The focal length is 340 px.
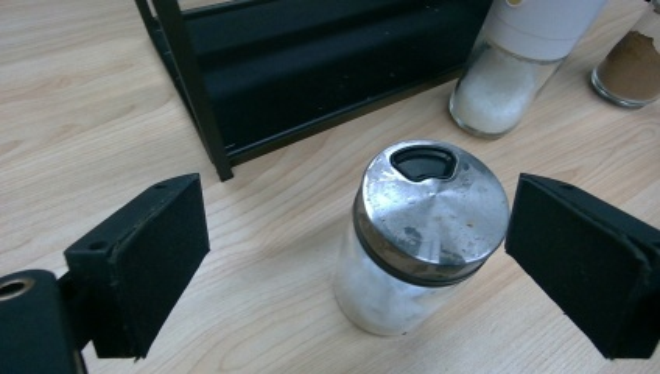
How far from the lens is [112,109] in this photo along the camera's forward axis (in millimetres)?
281

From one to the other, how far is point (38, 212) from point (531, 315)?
1.067 feet

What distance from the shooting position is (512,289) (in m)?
0.213

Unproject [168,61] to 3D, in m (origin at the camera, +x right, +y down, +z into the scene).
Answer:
(-0.143, -0.112, 0.300)

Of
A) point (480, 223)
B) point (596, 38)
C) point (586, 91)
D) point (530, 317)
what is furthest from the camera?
point (596, 38)

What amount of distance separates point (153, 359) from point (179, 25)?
0.170m

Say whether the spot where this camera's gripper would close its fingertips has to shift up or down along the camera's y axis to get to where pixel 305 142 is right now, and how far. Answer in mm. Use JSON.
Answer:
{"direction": "up", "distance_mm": 42}

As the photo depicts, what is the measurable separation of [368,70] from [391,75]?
2.2 centimetres

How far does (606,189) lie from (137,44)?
44.0cm

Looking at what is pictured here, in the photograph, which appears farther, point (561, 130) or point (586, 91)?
point (586, 91)

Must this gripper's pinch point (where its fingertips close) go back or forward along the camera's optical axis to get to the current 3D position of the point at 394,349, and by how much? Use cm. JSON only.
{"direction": "forward", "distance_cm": 7.7}

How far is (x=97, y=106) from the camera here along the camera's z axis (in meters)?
0.282

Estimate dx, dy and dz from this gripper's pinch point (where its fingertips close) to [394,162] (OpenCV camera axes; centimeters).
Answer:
(1.4, -1.6, 1.5)

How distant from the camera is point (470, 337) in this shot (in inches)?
7.69

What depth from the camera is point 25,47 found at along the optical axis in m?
0.322

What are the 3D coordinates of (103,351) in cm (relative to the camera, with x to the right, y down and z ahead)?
(-4.3, 3.2, 6.4)

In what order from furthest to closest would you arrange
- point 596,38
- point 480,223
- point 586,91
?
point 596,38 > point 586,91 > point 480,223

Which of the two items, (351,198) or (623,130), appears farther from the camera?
(623,130)

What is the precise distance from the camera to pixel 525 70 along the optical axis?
0.738ft

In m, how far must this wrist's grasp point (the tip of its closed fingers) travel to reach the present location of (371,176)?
0.016

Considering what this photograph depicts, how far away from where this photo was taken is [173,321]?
191 millimetres

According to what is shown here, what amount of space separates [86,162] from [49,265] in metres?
0.080

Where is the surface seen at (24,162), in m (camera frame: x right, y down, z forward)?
(-0.224, -0.017, 0.246)

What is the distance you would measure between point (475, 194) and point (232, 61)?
257 millimetres

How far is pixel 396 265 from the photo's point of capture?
11.8cm

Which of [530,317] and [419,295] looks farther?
[530,317]

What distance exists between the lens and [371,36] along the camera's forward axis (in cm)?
33.8
